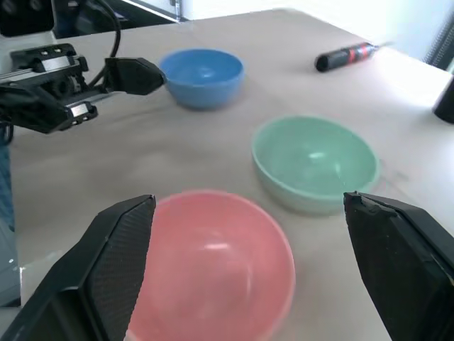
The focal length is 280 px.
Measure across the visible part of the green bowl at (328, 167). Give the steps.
True size ≈ 13.6 cm
Edge pixels: (252, 154), (377, 176)
Apparent size = √((377 - 252)² + (176 - 154)²) = 127 px
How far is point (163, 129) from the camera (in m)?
0.388
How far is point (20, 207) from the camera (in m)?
0.291
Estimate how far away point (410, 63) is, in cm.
60.0
